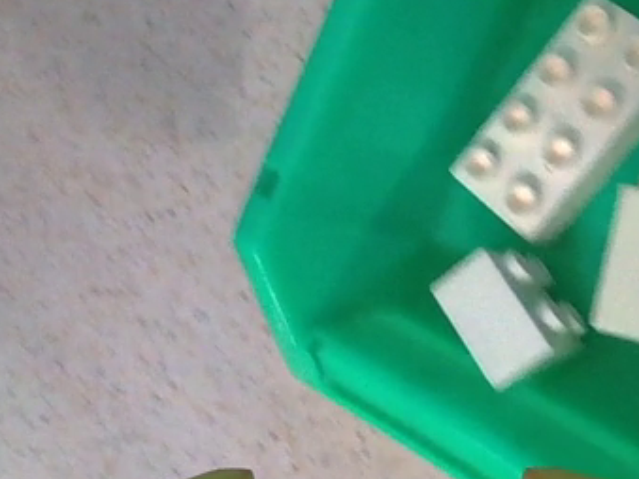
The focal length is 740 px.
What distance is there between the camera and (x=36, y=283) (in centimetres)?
35.4

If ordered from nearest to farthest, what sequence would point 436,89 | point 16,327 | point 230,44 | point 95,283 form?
point 436,89 < point 230,44 < point 95,283 < point 16,327

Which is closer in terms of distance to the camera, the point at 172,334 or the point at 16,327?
the point at 172,334

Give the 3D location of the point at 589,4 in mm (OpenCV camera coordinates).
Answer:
(73, -64, 195)

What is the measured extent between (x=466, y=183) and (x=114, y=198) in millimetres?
179

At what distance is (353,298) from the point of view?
218mm

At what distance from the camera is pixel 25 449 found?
1.134 ft

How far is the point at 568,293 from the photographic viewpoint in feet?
0.674

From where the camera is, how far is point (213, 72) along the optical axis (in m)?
0.304

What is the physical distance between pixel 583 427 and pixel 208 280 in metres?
0.155

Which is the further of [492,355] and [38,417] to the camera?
[38,417]

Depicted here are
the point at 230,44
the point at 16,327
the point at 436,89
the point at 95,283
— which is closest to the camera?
the point at 436,89

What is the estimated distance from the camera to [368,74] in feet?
0.597

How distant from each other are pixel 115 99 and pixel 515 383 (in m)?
0.223

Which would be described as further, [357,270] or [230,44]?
[230,44]

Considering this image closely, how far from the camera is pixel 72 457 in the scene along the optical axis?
327mm

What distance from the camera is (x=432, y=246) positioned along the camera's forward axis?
9.17 inches

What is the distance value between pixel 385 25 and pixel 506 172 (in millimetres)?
54

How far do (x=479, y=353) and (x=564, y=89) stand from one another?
0.075 meters

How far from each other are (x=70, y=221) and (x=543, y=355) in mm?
239

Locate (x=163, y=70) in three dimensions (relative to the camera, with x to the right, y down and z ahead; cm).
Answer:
(-6.7, -7.2, 32.1)

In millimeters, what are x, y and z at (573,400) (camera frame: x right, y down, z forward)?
(71, 45, 202)

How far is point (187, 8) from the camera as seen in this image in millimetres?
317
